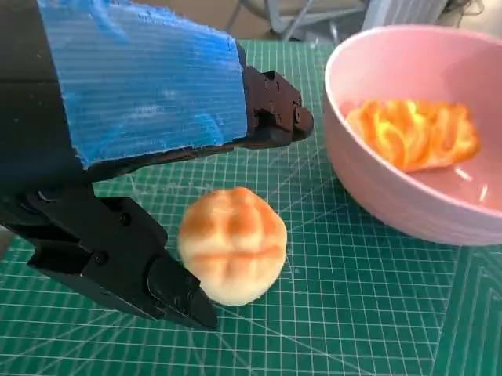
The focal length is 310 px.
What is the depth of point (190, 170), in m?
0.274
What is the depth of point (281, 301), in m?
0.207
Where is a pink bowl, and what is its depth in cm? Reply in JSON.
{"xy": [450, 205], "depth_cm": 14.5}
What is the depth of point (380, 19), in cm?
134.2
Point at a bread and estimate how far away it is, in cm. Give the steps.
Position in the image: (232, 238)
Opposite edges: (199, 198), (268, 288)
Span in pixels = √((268 - 199)² + (288 - 198)²) = 113 px
Actual span ≈ 6.8 cm
Depth = focal length × actual span / span in pixels = 310 × 6.8 / 113 = 18.7 cm
